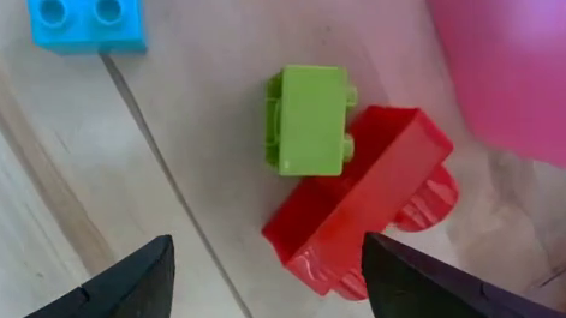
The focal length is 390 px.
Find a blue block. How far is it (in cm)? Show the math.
Location: (87, 11)
Endpoints: (29, 15), (142, 15)
Size in the image = 142 - 29 = 113 px
True size ~ 3.3 cm
Depth = focal length * true size / size in the image = 390 * 3.3 / 113 = 11.4 cm
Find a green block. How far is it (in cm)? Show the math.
Location: (310, 120)
Endpoints: (307, 175), (312, 65)
Size in the image = sqrt((312 - 307)**2 + (175 - 65)**2) = 110 px
True size ~ 3.2 cm
Depth = focal length * true size / size in the image = 390 * 3.2 / 110 = 11.3 cm
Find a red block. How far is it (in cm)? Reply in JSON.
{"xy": [362, 204], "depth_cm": 11.9}
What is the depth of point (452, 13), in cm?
13.3
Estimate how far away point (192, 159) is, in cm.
14.5
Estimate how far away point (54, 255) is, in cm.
14.6
